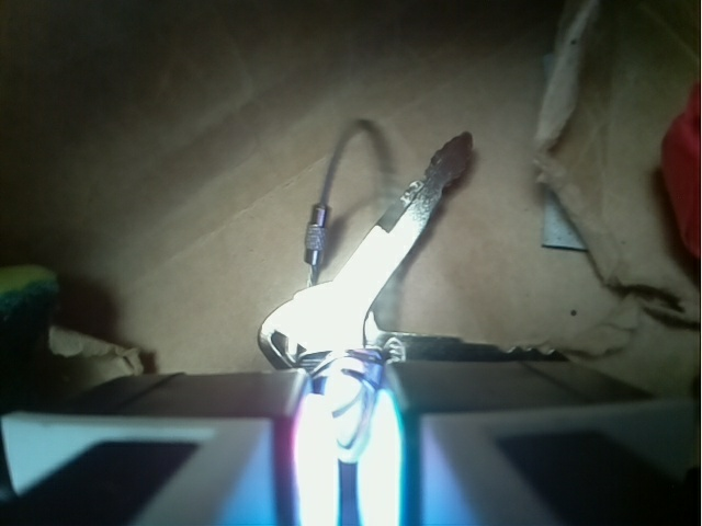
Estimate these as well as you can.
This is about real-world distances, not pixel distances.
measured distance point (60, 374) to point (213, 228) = 1.9 inches.
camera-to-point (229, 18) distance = 3.0 inches.
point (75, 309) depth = 3.4 inches.
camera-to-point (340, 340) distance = 3.1 inches.
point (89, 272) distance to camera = 3.5 inches.
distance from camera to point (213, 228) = 3.4 inches.
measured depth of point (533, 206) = 2.8 inches.
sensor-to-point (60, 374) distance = 3.1 inches.
